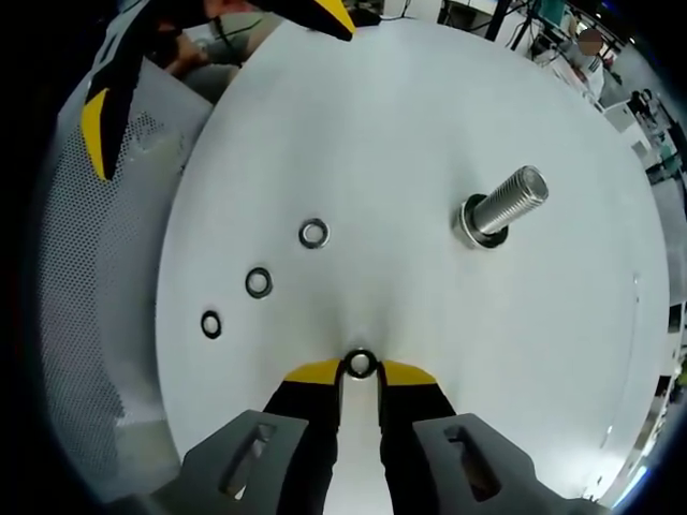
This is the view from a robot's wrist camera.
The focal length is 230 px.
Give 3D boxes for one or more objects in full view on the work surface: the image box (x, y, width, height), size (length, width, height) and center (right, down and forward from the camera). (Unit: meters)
silver metal bolt: [454, 166, 95, 83]; [0.032, 0.026, 0.065]; [0.080, -0.022, 0.100] m

